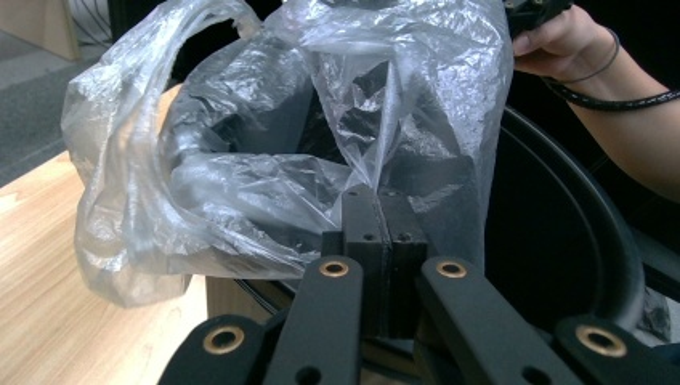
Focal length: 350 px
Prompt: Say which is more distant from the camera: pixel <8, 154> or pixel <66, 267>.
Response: pixel <8, 154>

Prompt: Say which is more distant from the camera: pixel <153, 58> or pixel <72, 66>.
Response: pixel <72, 66>

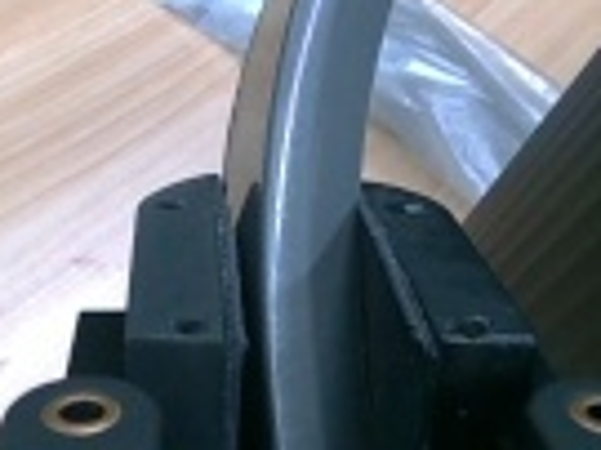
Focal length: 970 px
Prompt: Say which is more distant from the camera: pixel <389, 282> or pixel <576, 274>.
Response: pixel <576, 274>

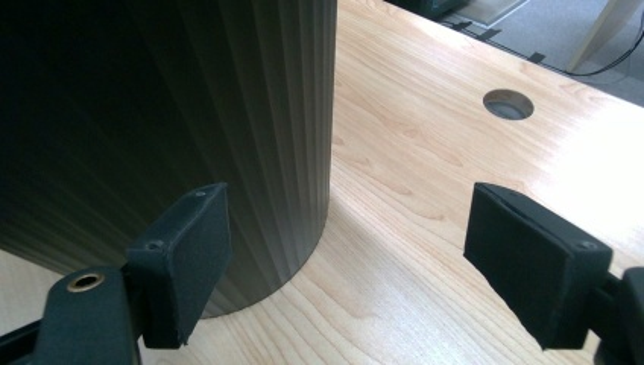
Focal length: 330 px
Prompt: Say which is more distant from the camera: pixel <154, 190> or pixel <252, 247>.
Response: pixel <252, 247>

